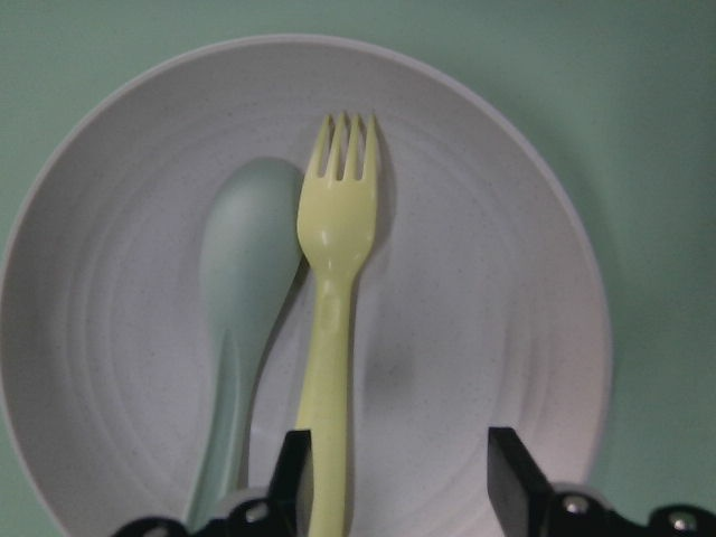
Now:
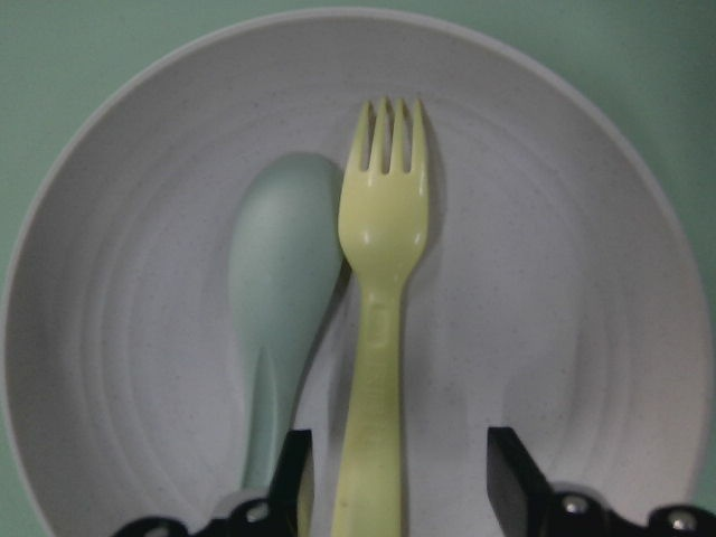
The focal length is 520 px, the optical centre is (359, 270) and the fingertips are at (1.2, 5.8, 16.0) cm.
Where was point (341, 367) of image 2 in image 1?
[298, 350]
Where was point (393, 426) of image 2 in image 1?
[341, 404]
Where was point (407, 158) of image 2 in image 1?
[360, 167]
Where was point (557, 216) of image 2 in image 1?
[491, 223]
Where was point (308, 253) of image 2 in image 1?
[270, 247]
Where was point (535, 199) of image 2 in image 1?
[472, 207]
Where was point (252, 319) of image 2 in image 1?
[219, 304]
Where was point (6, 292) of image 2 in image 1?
[2, 274]
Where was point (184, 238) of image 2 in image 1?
[162, 230]
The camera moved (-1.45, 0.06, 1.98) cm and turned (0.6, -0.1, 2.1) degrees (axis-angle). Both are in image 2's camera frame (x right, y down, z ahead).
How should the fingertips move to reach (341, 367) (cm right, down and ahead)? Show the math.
Match in image 1: (298, 350)
Lens distortion: small
With the camera's turn undone = (298, 350) rotated by (-0.6, 0.1, -2.1) degrees = (302, 358)
Parallax in x = 302 − 341 = -39 px
Pixels from centre = 302 − 359 = -57 px
Depth = (focal length × move right − pixels from centre × move ahead) / parallax = (520 × (-1.45) − (-57) × 1.98) / (-39) = (-754 − (-112.86)) / (-39) = -641.14 / (-39) = 16.4 cm
Right of the camera = (x − centre x) × depth / focal length = (341 − 359) × 16.4 / 520 = -0.6 cm
Down from the camera = (y − centre y) × depth / focal length = (367 − 270) × 16.4 / 520 = 3.1 cm
From the fingertips = (right, down, depth) − fingertips = (-0.6, 3.1, 16.4) − (1.2, 5.8, 16.0) = (-1.8, -2.7, 0.4) cm
Would closing now pinch that exact spot? no
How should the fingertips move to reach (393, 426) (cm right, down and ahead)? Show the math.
Match in image 1: (341, 404)
Lens distortion: small
With the camera's turn undone = (341, 404) rotated by (-0.6, 0.1, -2.1) degrees = (347, 410)
Parallax in x = 347 − 393 = -46 px
Pixels from centre = 347 − 359 = -12 px
Depth = (focal length × move right − pixels from centre × move ahead) / parallax = (520 × (-1.45) − (-12) × 1.98) / (-46) = (-754 − (-23.76)) / (-46) = -730.24 / (-46) = 15.9 cm
Right of the camera = (x − centre x) × depth / focal length = (393 − 359) × 15.9 / 520 = 1.0 cm
Down from the camera = (y − centre y) × depth / focal length = (426 − 270) × 15.9 / 520 = 4.8 cm
From the fingertips = (right, down, depth) − fingertips = (1.0, 4.8, 15.9) − (1.2, 5.8, 16.0) = (-0.2, -1.0, -0.1) cm
Would closing now pinch that exact spot? yes
